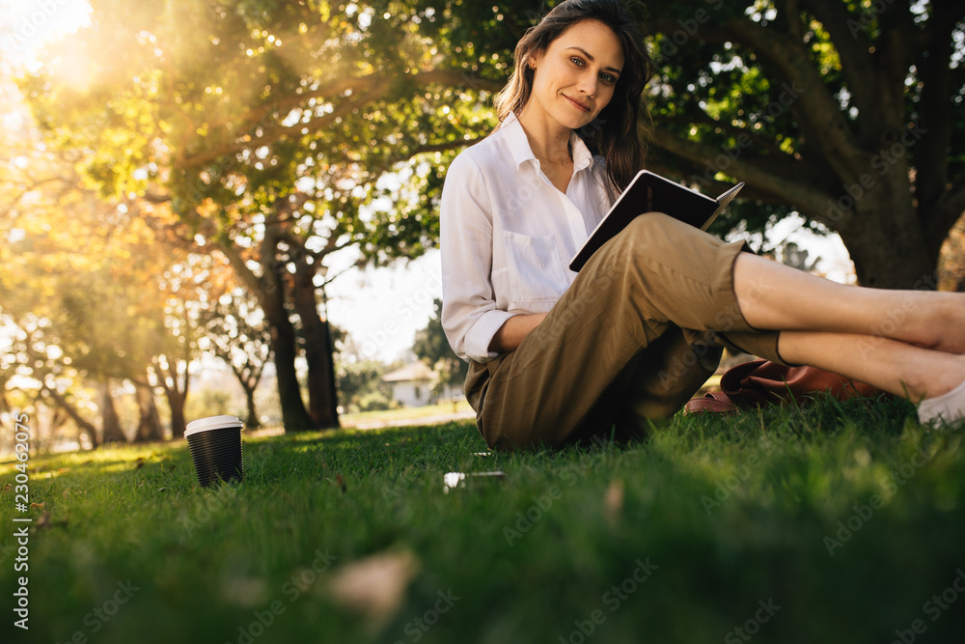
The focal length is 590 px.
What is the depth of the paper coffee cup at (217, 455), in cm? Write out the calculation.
Endpoints: (208, 417), (207, 486)
Physical size: about 29.9 cm
Size in the image = sqrt((208 - 207)^2 + (486 - 417)^2) = 69 px
Depth = focal length * physical size / size in the image = 590 * 29.9 / 69 = 255.7 cm
